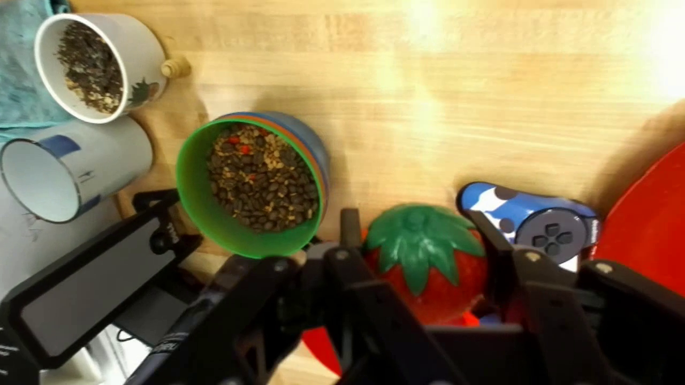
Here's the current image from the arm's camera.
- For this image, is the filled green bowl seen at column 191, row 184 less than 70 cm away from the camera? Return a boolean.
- true
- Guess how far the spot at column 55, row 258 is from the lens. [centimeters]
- ~35.8 cm
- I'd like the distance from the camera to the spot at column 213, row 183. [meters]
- ~0.333 m
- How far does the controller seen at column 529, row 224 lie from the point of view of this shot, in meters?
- ~0.265 m
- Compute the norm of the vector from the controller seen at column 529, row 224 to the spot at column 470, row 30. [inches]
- ~5.4 in
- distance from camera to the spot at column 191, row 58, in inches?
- ~13.0 in
